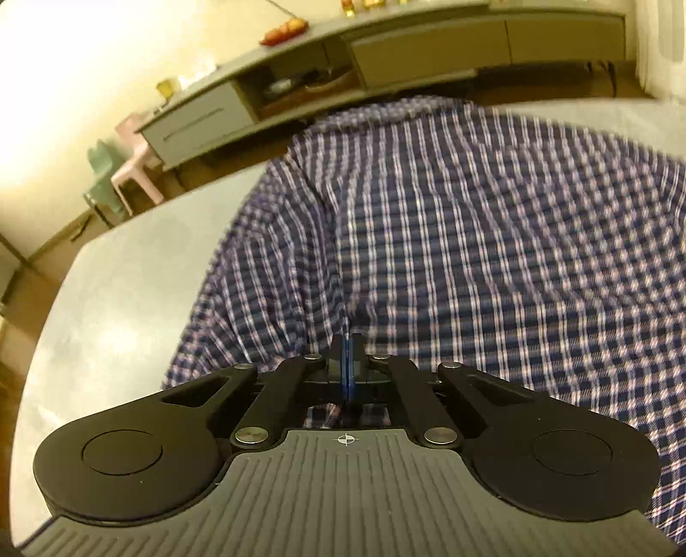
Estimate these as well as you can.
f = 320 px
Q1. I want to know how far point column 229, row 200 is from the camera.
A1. Approx. 30.5 cm

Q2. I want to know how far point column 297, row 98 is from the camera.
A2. Approx. 115.9 cm

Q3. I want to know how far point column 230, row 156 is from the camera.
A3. Approx. 151.9 cm

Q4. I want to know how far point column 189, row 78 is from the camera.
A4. Approx. 129.4 cm

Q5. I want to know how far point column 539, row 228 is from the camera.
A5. Approx. 17.4 cm

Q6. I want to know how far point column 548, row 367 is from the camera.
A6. Approx. 13.4 cm

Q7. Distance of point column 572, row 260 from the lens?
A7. Approx. 15.4 cm

